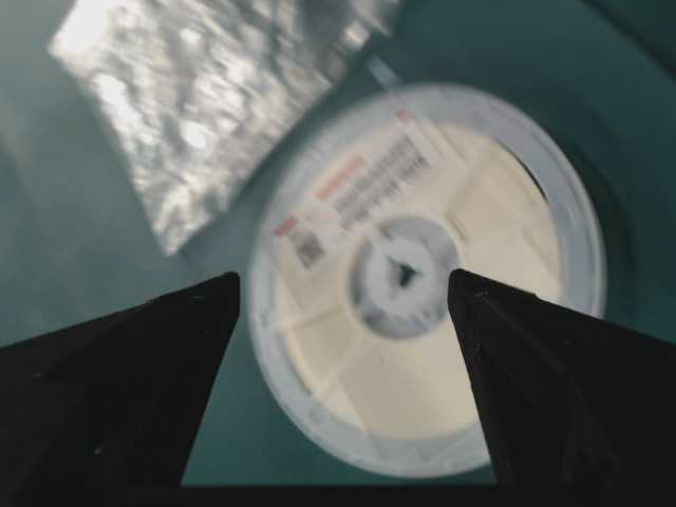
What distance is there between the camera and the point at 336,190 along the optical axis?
34.9 cm

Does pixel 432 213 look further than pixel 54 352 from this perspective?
Yes

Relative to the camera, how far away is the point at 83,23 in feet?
1.61

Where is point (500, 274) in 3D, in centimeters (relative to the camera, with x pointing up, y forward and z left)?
(-0.4, 29.8, -7.3)

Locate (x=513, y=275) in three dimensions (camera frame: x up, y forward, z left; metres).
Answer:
(-0.005, 0.295, -0.078)

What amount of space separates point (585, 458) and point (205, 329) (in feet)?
0.28

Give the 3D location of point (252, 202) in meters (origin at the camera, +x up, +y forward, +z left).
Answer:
(0.035, 0.387, 0.045)

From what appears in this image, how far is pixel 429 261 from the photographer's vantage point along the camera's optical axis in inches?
12.48

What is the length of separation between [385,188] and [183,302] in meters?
0.22

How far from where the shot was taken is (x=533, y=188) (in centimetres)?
29.5

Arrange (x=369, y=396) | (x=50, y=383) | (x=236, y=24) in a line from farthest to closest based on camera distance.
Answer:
1. (x=236, y=24)
2. (x=369, y=396)
3. (x=50, y=383)

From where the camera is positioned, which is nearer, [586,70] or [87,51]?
[586,70]

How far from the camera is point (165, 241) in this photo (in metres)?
0.42

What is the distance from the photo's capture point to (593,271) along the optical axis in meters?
0.28

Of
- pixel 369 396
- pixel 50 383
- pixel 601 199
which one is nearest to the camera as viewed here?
pixel 50 383

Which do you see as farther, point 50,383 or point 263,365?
point 263,365

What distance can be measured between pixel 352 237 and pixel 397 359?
0.07m

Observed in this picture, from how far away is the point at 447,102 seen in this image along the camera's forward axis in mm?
323

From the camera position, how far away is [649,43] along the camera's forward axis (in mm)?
282

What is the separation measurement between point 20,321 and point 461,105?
13.65 inches

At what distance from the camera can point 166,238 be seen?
41.9 centimetres

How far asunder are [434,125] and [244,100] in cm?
12.6
